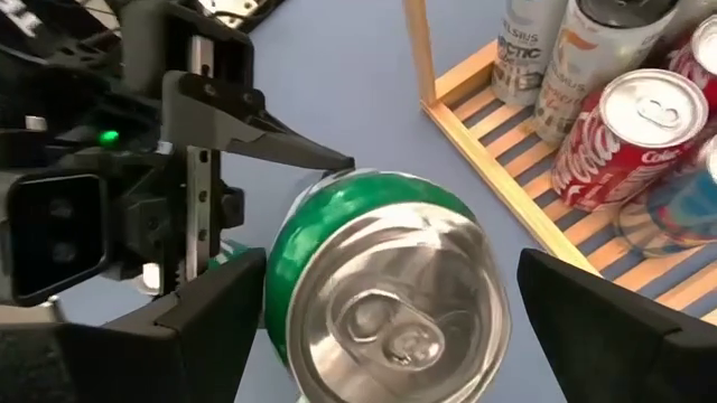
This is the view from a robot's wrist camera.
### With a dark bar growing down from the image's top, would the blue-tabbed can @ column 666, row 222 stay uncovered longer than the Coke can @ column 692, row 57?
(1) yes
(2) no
(1)

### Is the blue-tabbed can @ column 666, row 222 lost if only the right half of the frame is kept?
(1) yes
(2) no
(2)

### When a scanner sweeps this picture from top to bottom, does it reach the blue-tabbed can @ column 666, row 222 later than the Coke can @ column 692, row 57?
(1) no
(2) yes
(2)

